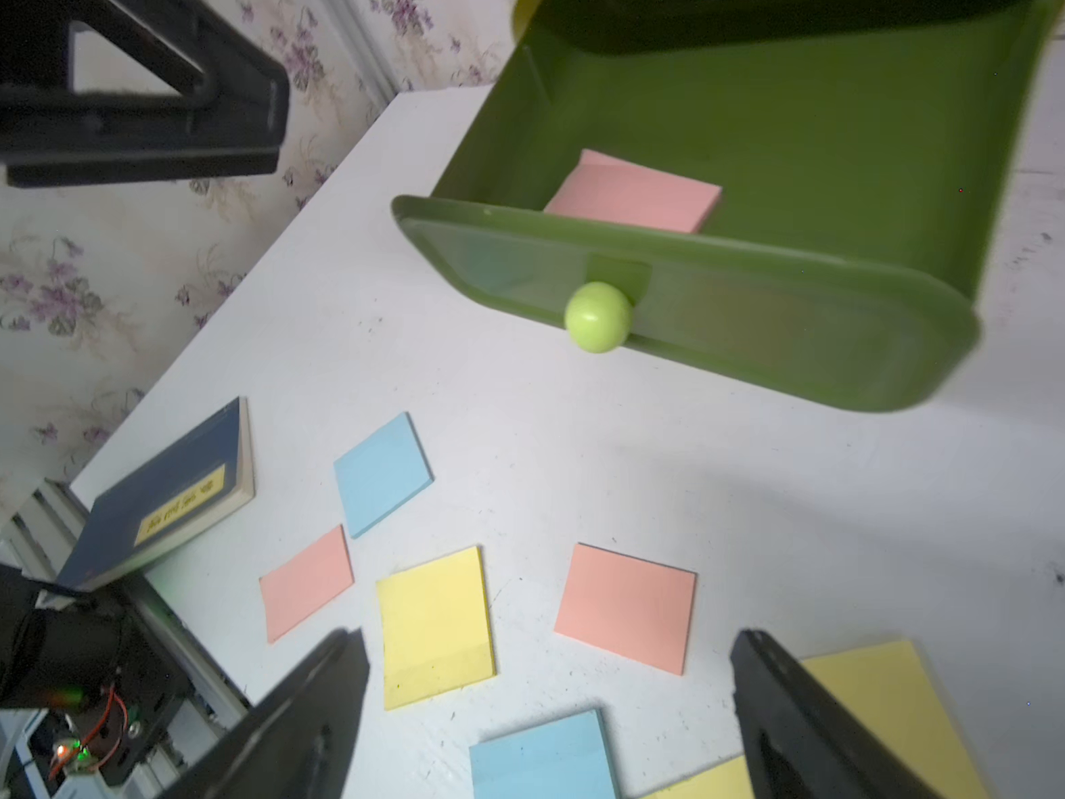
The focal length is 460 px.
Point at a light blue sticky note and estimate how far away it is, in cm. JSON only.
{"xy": [381, 472], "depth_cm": 38.4}
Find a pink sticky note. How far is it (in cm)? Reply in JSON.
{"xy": [625, 605], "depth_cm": 27.6}
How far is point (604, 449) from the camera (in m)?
0.33
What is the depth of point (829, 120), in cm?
19.1
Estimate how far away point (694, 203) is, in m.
0.20
